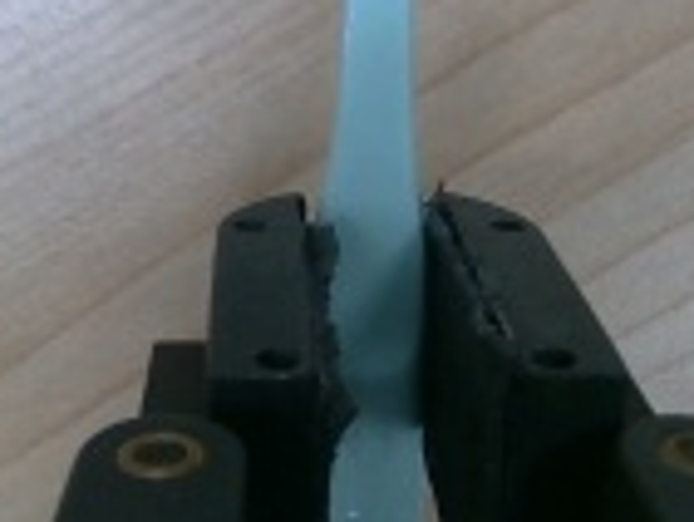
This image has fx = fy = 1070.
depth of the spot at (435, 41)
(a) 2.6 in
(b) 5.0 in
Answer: (b)
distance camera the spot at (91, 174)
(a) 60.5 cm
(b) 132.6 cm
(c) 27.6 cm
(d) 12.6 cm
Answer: (d)
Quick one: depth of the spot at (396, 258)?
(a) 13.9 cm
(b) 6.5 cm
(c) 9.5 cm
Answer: (c)
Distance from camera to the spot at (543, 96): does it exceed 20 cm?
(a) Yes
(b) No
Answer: (b)
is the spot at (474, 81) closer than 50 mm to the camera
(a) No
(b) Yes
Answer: (a)
